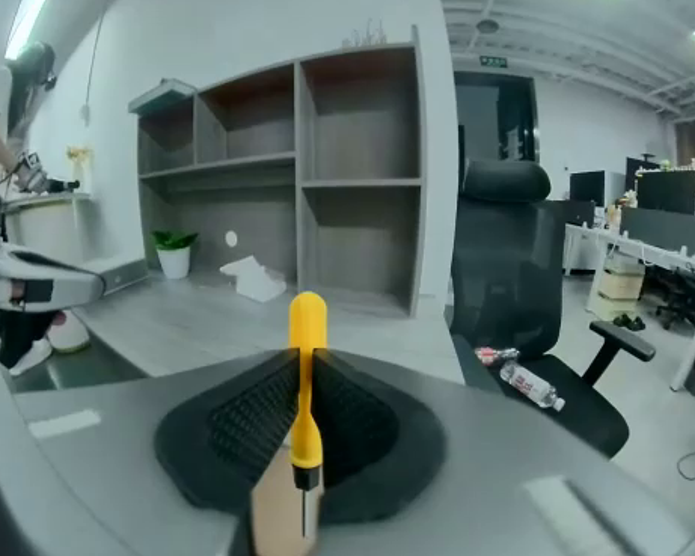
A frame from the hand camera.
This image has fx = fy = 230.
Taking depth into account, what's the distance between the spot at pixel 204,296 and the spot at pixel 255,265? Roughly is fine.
16 cm
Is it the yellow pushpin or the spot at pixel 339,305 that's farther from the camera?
not visible
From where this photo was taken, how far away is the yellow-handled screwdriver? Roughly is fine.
12 cm
